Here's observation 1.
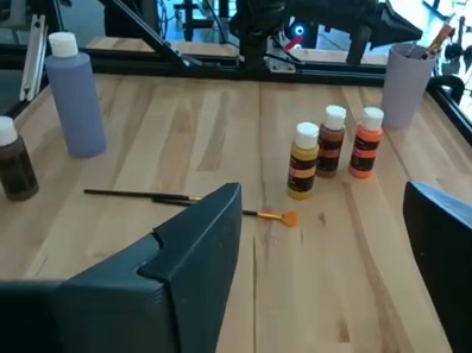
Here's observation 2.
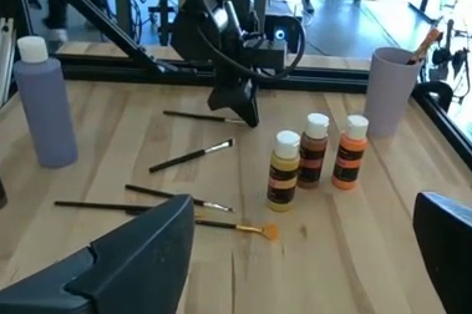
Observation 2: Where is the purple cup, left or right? right
